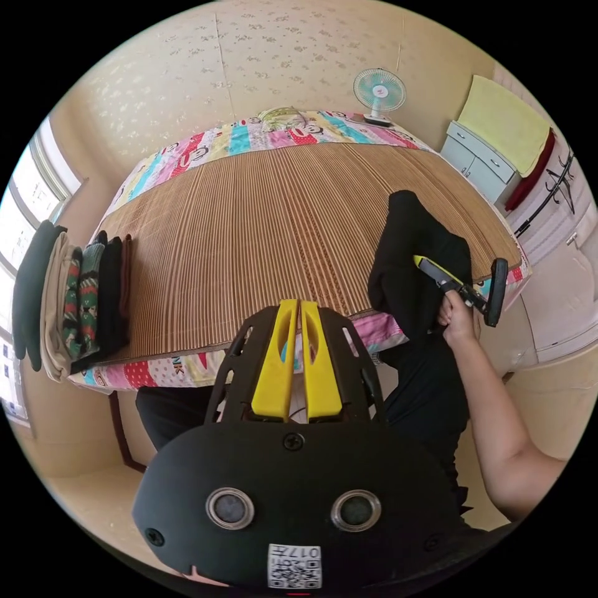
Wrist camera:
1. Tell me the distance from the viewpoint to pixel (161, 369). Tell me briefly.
36.4 centimeters or so.
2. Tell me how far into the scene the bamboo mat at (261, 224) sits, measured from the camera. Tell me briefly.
That's 50.8 centimeters.
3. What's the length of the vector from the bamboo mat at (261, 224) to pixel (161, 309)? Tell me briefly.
Just about 40.0 centimeters.
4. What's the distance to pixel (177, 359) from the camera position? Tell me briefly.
37.6 centimeters, roughly.
